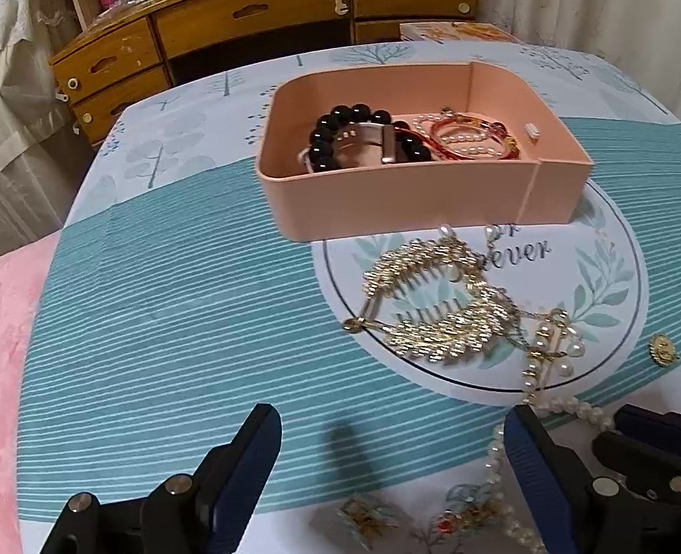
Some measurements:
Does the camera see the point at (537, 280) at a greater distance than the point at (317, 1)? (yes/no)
no
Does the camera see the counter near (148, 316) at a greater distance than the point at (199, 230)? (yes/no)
no
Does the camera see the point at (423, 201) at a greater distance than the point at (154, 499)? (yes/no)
yes
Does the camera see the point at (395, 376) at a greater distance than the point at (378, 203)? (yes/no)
no
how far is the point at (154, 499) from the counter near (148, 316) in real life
Best guess: 15 cm.
